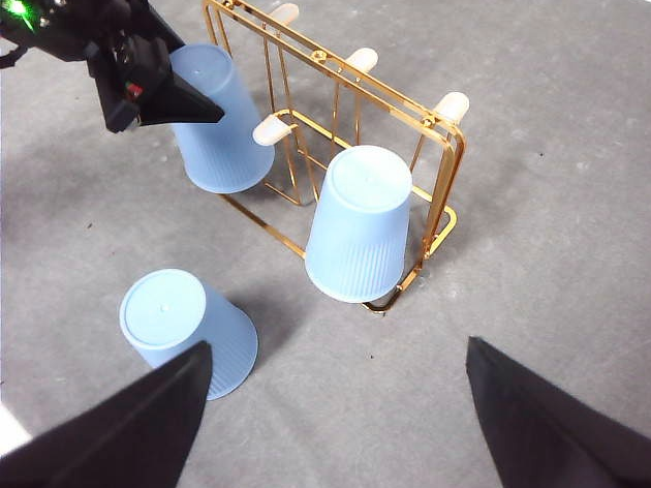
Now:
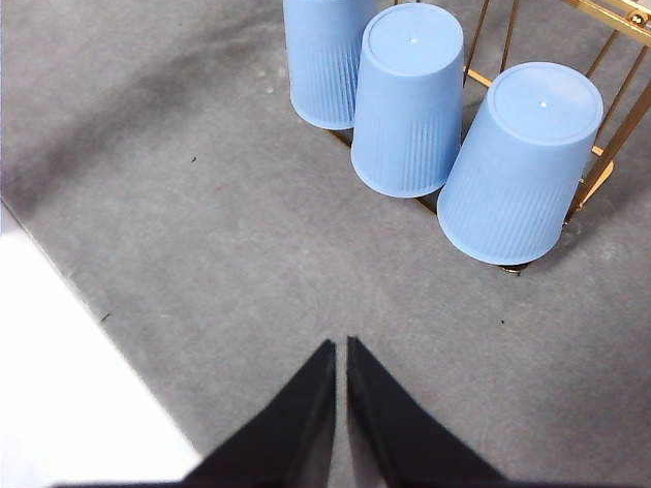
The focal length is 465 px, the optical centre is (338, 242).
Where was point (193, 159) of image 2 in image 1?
[89, 226]
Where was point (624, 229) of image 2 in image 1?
[466, 270]
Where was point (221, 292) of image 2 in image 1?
[116, 351]
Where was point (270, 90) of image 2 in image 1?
[164, 159]
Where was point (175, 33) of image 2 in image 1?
[71, 107]
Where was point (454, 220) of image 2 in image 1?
[317, 269]
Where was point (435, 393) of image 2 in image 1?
[316, 426]
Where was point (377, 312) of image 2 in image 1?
[264, 358]
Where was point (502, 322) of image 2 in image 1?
[371, 357]
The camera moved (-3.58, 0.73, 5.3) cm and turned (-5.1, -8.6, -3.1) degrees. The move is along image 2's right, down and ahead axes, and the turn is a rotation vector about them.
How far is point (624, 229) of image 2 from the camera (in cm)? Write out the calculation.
Same point in image 1: (466, 270)
Lens distortion: small
Without the rotation = (466, 270) rotated by (5.1, 8.6, 3.1) degrees = (544, 238)
Parallax in x = 544 − 624 = -80 px
Pixels from centre = 544 − 338 = 206 px
Depth = (focal length × move right − pixels from centre × move ahead) / parallax = (465 × (-3.58) − 206 × 5.3) / (-80) = (-1664.7 − 1091.8) / (-80) = -2756.5 / (-80) = 34.5 cm
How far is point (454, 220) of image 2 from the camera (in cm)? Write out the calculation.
Same point in image 1: (317, 269)
Lens distortion: small
Without the rotation = (317, 269) rotated by (5.1, 8.6, 3.1) degrees = (387, 228)
Parallax in x = 387 − 454 = -67 px
Pixels from centre = 387 − 338 = 49 px
Depth = (focal length × move right − pixels from centre × move ahead) / parallax = (465 × (-3.58) − 49 × 5.3) / (-67) = (-1664.7 − 259.7) / (-67) = -1924.4 / (-67) = 28.7 cm
